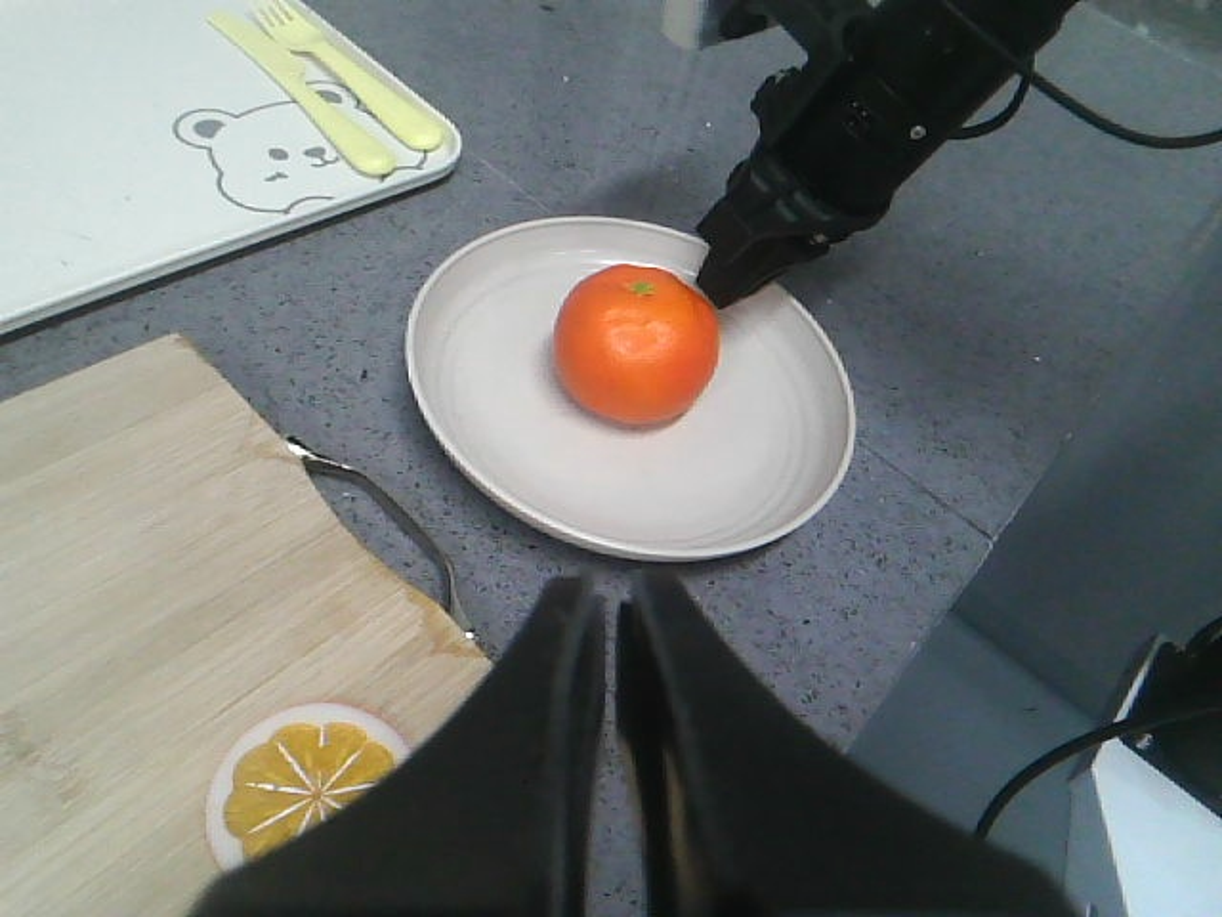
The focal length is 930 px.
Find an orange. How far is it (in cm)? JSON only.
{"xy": [638, 335], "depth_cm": 38.5}
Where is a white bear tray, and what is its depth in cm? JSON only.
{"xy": [155, 157], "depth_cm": 46.1}
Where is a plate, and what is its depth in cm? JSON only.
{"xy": [718, 482], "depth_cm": 40.8}
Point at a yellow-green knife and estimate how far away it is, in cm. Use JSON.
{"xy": [371, 157], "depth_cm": 49.0}
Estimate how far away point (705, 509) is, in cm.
39.7
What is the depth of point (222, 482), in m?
0.336
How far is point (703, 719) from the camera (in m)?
0.082
